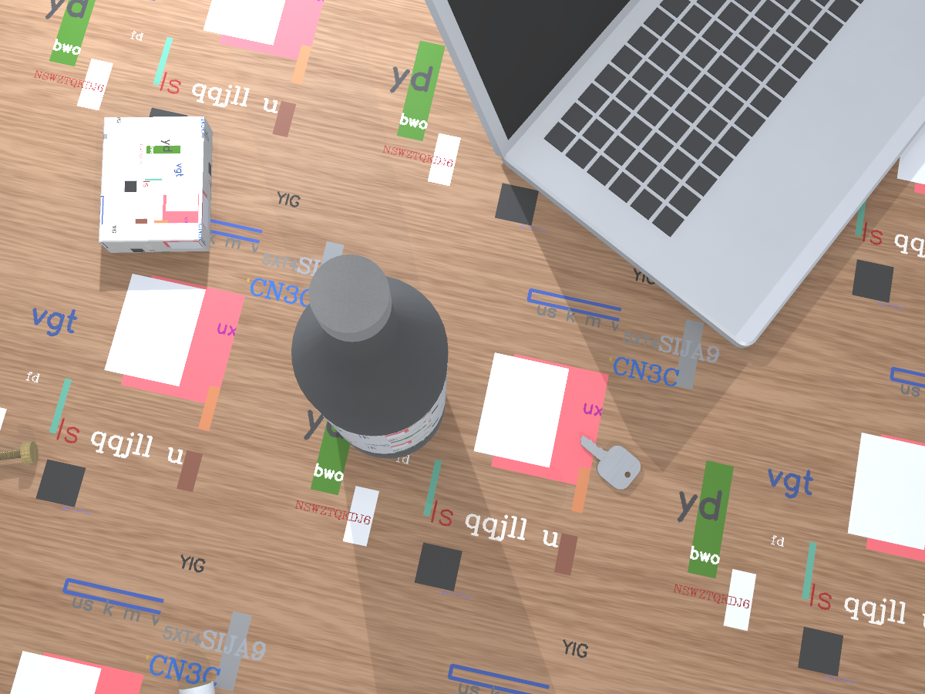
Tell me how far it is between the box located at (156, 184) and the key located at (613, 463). My estimate is 357 mm.
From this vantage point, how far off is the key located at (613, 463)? 654 mm, roughly.
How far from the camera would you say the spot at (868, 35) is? Looks like 708 mm.
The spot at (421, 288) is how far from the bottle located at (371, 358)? About 265 mm.
